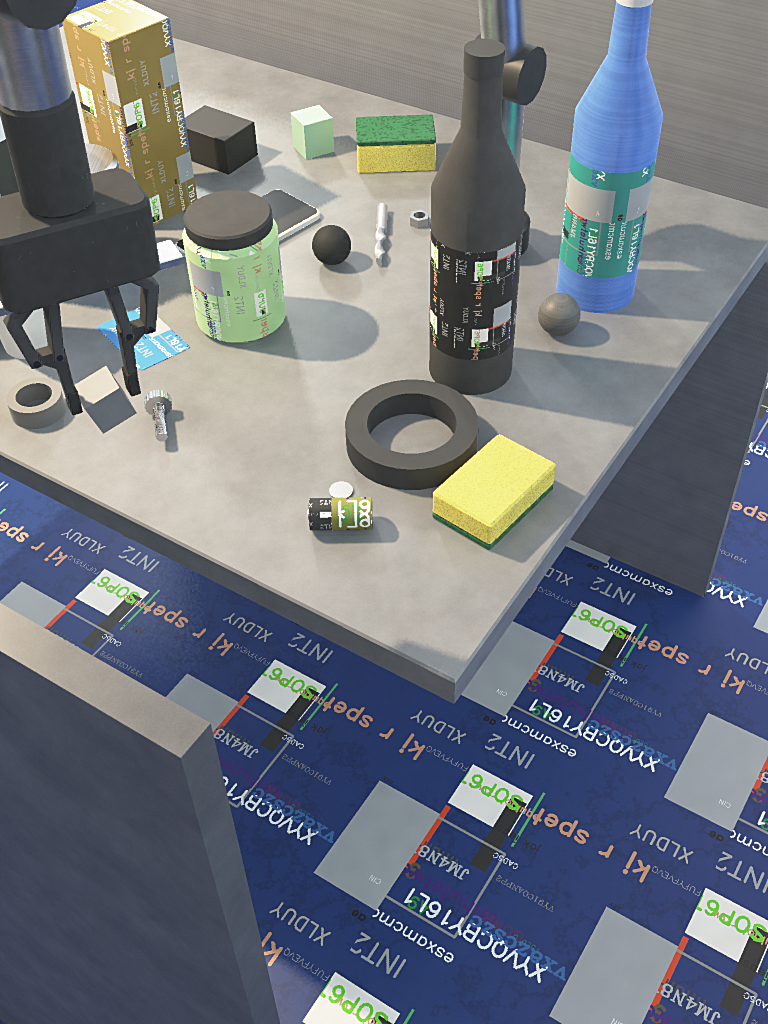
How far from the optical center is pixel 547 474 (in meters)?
0.93

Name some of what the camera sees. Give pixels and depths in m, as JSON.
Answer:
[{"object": "bolt", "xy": [158, 409], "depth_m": 1.009}]

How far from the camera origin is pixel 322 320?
111.8 centimetres

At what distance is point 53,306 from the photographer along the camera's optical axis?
72.2 cm

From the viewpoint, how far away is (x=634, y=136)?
98.4 cm

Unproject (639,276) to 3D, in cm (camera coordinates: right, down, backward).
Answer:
(25.6, -23.6, -115.7)

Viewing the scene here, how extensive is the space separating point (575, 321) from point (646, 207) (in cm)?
12.0

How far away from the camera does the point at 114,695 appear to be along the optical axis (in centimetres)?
50.3

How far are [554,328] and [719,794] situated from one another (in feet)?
2.58

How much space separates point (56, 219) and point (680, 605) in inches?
51.79

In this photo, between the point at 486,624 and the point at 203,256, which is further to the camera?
the point at 203,256

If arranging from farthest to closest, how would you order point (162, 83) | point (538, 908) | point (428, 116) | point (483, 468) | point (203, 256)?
point (538, 908) → point (428, 116) → point (162, 83) → point (203, 256) → point (483, 468)

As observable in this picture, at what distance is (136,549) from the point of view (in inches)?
73.93

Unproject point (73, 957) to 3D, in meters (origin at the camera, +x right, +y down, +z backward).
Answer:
(-0.236, 0.339, -0.880)

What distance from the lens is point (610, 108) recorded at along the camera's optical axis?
97.6 cm

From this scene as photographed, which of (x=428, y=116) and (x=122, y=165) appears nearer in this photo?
(x=122, y=165)

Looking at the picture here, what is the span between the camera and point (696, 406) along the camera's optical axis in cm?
155.9

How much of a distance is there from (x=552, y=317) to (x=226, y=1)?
800 mm
